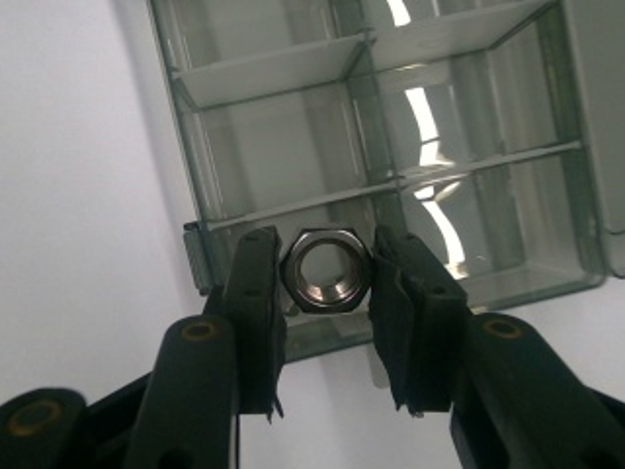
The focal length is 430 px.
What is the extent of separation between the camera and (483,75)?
182mm

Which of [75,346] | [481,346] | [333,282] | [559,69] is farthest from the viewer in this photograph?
[75,346]

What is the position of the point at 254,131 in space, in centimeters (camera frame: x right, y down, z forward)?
(-2.4, -4.2, 17.3)

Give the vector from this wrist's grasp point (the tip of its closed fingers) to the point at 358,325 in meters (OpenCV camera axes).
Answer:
(0.013, 0.025, 0.036)

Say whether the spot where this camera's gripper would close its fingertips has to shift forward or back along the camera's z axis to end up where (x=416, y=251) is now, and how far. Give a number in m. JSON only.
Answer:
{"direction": "back", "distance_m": 0.025}

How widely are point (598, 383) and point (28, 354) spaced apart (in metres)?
0.25

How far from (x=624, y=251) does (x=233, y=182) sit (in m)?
0.17

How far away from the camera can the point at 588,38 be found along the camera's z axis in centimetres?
18.1

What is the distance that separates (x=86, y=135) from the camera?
0.17m

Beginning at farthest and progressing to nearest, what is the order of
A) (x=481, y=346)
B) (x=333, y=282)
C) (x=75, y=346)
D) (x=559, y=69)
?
(x=75, y=346) > (x=559, y=69) > (x=333, y=282) > (x=481, y=346)

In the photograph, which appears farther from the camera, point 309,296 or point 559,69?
point 559,69

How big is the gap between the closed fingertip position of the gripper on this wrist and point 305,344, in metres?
0.04

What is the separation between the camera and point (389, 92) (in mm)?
178

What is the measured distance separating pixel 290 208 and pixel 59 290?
101mm

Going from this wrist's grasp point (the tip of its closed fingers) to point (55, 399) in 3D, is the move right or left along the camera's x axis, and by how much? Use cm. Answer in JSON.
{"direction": "left", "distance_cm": 3.8}

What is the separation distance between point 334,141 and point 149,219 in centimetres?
8.3

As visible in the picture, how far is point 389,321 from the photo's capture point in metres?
0.08

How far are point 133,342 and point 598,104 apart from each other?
22.0cm

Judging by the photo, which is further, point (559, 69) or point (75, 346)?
point (75, 346)

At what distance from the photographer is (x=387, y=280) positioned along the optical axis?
0.278 ft

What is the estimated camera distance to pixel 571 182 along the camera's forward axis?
6.15 inches

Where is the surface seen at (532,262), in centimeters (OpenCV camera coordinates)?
(9.5, 1.2, 18.9)

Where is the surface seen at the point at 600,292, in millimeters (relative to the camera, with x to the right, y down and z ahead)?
(129, 26, 196)

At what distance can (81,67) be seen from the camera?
0.16m

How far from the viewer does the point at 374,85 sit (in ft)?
0.46
